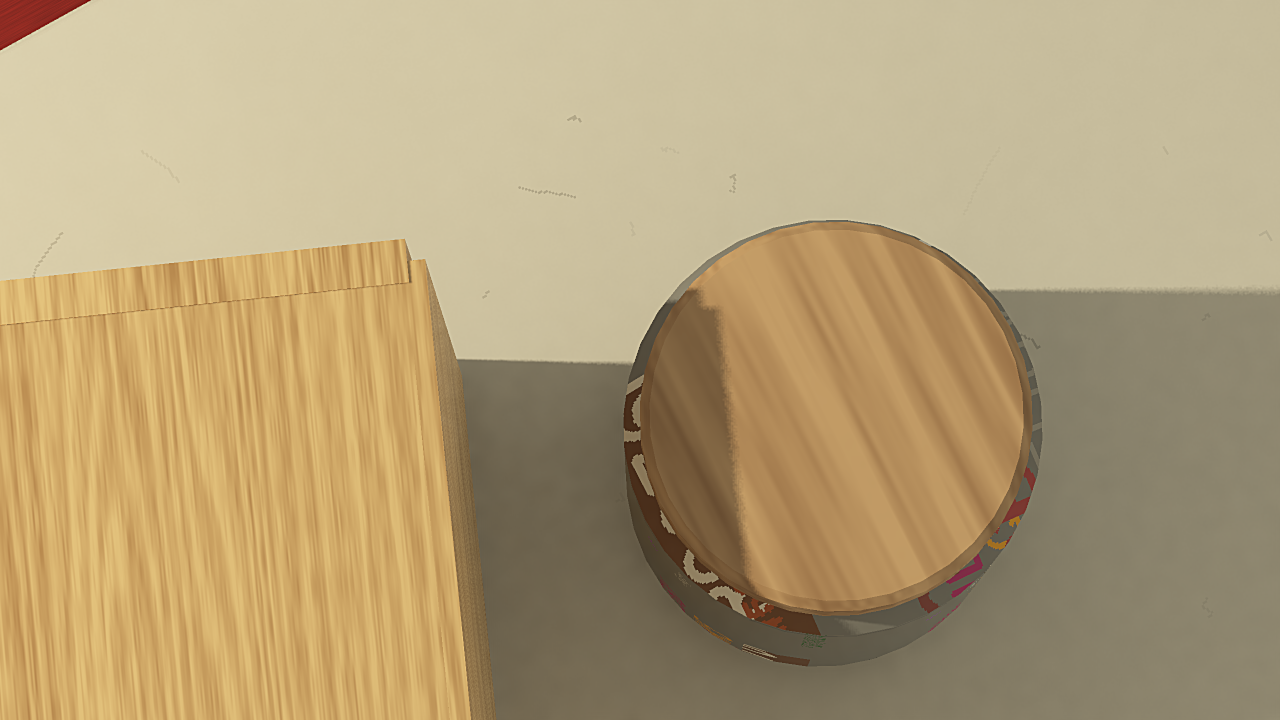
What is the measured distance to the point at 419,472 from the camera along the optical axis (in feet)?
2.89

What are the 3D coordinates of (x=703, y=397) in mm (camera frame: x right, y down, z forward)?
(13, 8, 934)

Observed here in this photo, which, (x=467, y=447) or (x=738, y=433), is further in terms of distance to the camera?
(x=467, y=447)

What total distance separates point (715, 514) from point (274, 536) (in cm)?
10.0

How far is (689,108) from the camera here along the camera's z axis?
106.0cm

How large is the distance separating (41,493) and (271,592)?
48 mm

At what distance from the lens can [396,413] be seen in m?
0.88

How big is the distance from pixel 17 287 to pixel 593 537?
0.20 metres

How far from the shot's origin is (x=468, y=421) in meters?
1.05

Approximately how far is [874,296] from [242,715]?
16.1 centimetres

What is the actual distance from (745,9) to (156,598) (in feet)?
0.83

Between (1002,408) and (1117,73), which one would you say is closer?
(1002,408)

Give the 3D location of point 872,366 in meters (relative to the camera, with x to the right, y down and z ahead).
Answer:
(0.047, 0.001, 0.935)

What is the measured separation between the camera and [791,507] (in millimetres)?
931

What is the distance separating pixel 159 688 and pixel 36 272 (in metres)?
0.20

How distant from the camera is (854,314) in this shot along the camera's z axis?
3.072 ft

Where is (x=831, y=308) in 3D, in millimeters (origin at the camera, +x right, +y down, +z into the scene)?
(39, -11, 937)

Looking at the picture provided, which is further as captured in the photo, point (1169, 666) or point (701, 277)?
point (1169, 666)

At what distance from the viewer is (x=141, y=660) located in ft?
2.87

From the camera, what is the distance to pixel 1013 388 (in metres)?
0.93

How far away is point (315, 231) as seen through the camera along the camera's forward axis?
3.466 ft
